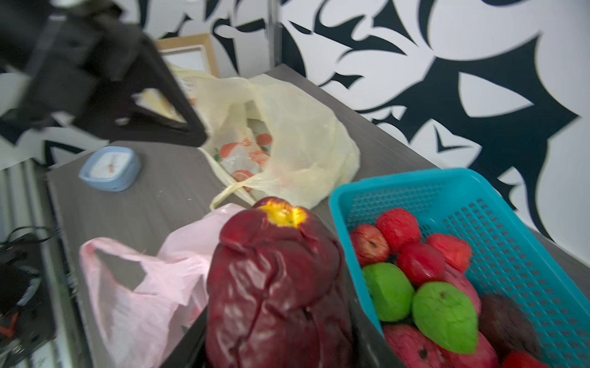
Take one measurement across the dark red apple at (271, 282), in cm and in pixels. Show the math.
Physical size: about 4.6 cm
Edge pixels: (206, 282), (342, 282)
Size in pixels = 342 - 206 = 136 px
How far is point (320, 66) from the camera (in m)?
0.64
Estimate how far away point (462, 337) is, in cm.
22.4
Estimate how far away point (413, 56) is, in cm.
44.5
